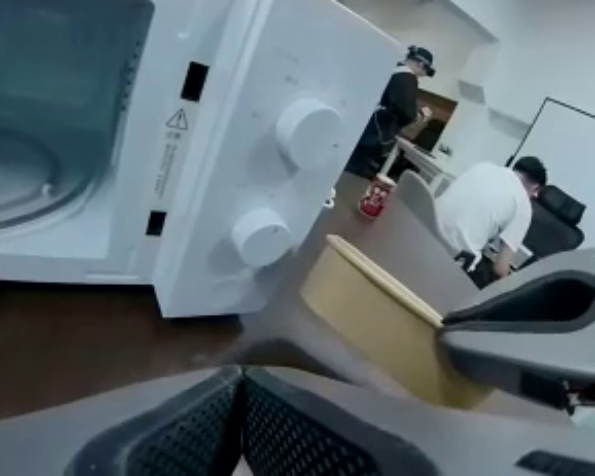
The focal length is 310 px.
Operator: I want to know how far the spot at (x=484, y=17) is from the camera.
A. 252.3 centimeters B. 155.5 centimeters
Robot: A
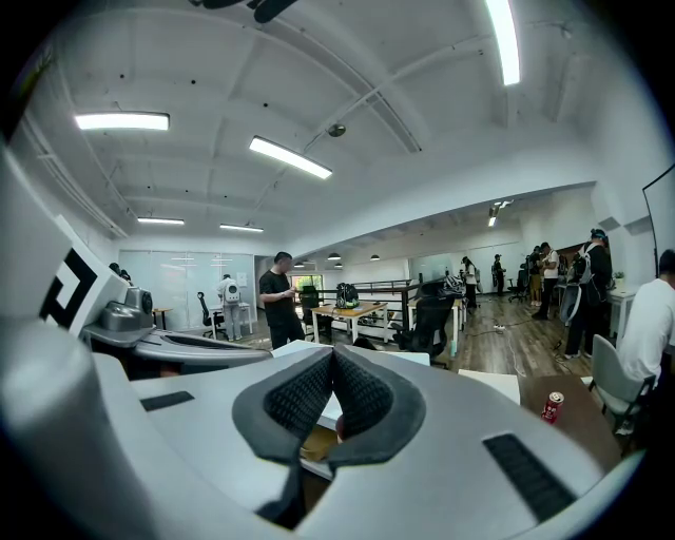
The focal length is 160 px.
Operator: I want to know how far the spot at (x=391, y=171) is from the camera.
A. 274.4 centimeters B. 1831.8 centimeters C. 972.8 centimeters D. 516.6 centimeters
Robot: A
